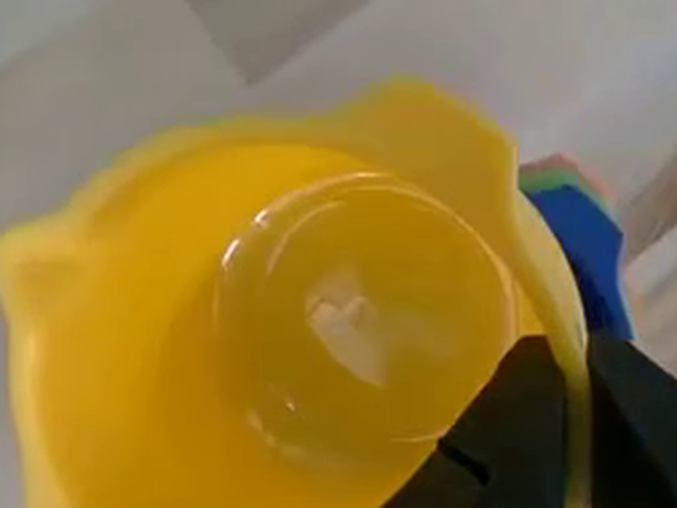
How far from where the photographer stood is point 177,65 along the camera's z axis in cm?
22.1

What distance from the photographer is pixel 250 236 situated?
13.3cm

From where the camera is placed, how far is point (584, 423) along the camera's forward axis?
88 millimetres

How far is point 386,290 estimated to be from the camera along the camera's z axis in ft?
0.435

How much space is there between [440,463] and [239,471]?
67 mm

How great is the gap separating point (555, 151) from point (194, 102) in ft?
0.301

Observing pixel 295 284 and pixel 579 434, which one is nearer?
pixel 579 434

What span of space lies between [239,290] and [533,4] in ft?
0.421

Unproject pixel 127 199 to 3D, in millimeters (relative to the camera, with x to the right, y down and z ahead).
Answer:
(-26, -7, 117)

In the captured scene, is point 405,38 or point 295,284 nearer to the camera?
point 295,284

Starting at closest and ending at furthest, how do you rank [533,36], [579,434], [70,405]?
[579,434] → [70,405] → [533,36]

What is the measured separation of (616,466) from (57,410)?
70 millimetres

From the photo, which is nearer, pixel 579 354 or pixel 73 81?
pixel 579 354

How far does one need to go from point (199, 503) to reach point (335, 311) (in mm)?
33

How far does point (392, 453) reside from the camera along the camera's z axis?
5.28 inches

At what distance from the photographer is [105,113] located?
0.222m

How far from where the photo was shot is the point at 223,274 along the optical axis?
0.134m

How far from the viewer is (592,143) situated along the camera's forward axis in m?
0.219

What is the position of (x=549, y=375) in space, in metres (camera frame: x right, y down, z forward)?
(0.022, 0.013, 0.089)

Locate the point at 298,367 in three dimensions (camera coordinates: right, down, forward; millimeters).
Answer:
(-5, 17, 136)

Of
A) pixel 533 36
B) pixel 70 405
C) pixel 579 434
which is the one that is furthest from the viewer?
pixel 533 36

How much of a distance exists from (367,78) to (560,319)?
13.5 cm

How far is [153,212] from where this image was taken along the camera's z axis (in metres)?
0.120
